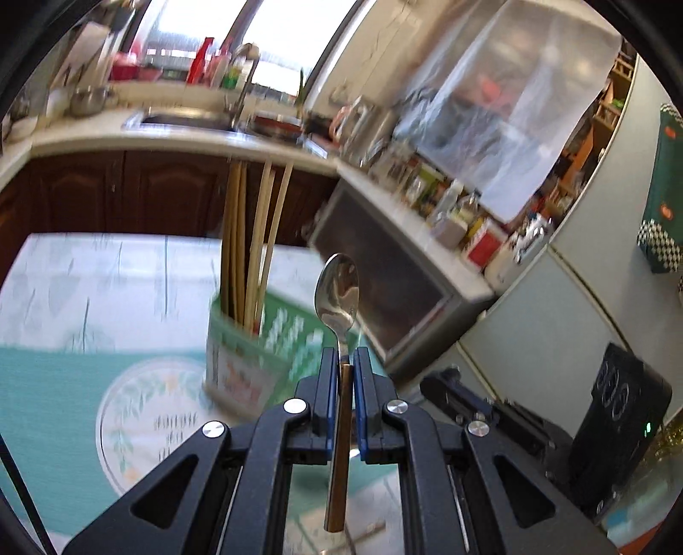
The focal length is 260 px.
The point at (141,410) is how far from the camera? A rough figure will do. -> about 20 centimetres
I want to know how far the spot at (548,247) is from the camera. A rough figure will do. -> about 43 centimetres
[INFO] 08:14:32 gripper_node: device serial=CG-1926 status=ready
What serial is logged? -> The logged serial is CG-1926.
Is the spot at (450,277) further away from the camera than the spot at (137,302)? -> yes
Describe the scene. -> A gripper holds a spoon with a brown handle above a table in a kitchen. A green basket of chopsticks stands on the white and teal tablecloth. Behind it are a counter with a sink, dark wooden cabinets, a window and a cluttered side counter.
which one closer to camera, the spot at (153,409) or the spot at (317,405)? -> the spot at (317,405)
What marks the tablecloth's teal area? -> It has a white circle with a leafy wreath and lettering inside.
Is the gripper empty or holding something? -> Holding a spoon
